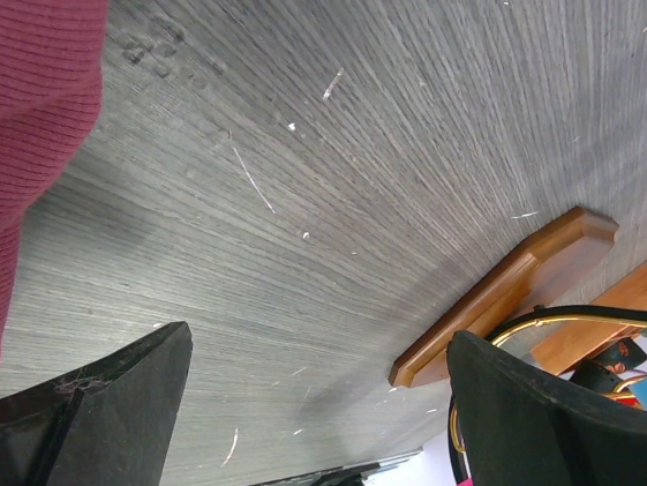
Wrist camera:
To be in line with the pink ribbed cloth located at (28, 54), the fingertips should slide 4.5 cm left.
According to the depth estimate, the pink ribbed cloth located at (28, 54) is 7.2 cm from the camera.
